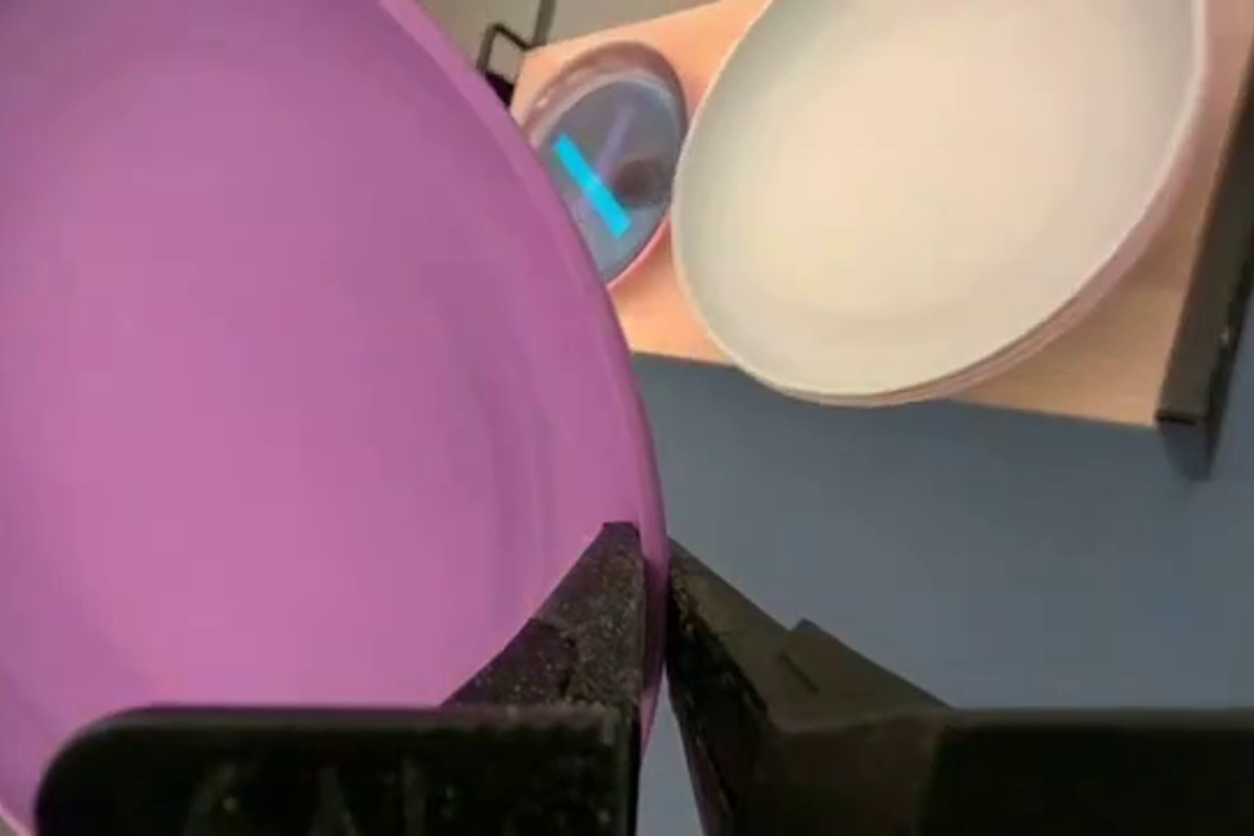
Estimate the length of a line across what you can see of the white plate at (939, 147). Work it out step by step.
Real span ~ 18.7 cm
Edges: (676, 202), (1171, 202)
Span in pixels = 1171 - 676 = 495 px
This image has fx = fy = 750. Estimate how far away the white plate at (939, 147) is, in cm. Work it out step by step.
Distance = focal length * real span / span in pixels = 750 * 18.7 / 495 = 28.3 cm
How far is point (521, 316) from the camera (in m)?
0.115
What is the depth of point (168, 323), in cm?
15.1
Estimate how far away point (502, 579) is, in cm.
13.3
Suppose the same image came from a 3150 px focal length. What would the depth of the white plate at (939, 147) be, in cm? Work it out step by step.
Distance = focal length * real span / span in pixels = 3150 * 18.7 / 495 = 119.0 cm
